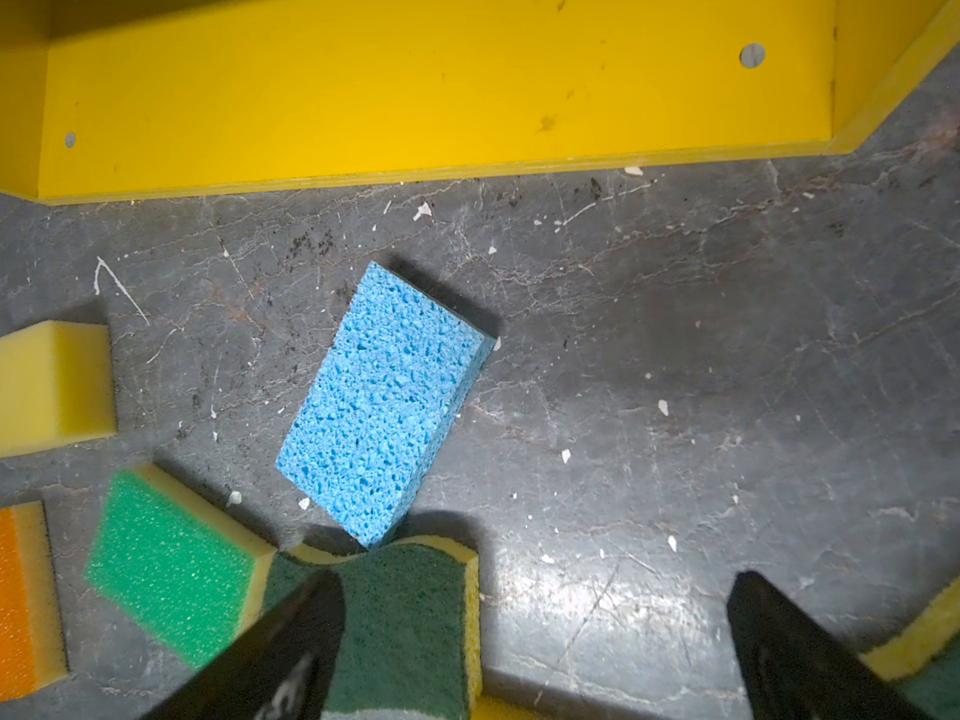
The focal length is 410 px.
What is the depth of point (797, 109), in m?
0.167
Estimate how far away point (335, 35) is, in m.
0.227
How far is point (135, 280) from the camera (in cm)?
27.9
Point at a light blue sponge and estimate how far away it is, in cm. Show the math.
Location: (403, 362)
Opposite edges: (325, 509), (433, 300)
Apparent size = sqrt((433 - 325)^2 + (509 - 300)^2) = 235 px
Physical size ≈ 11.8 cm
Depth = focal length * physical size / apparent size = 410 * 11.8 / 235 = 20.6 cm
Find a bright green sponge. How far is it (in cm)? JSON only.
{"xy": [179, 563], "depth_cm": 23.4}
